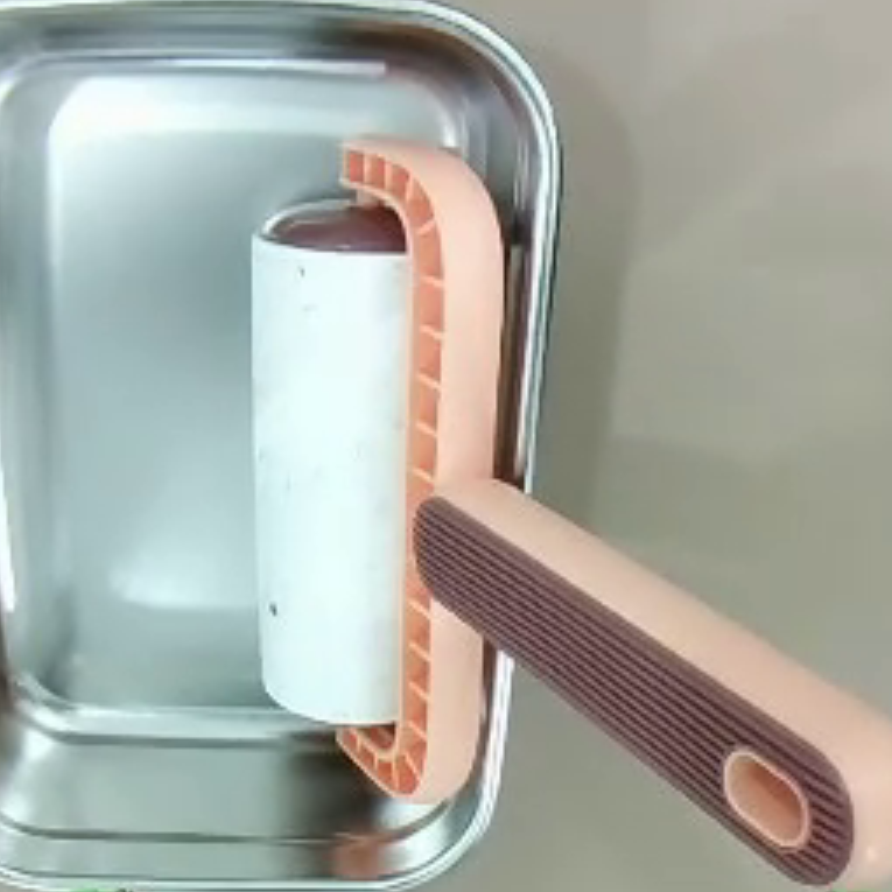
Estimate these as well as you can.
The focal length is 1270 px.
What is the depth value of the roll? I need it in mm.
223 mm
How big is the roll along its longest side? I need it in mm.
106 mm
